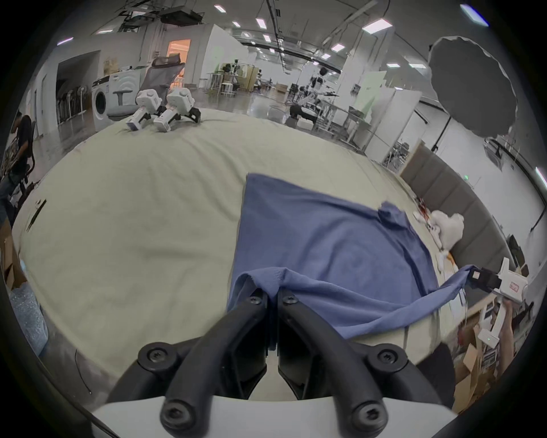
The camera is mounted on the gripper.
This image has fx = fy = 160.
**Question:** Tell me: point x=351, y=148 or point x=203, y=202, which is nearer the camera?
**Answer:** Point x=203, y=202.

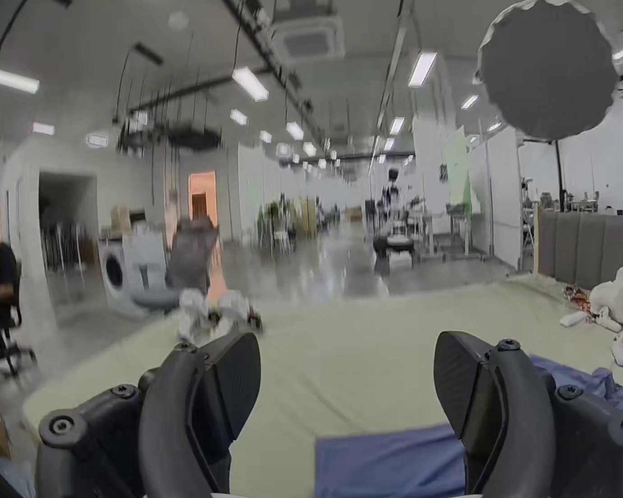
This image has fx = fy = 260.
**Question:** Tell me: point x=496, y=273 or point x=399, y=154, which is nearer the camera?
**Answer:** Point x=496, y=273.

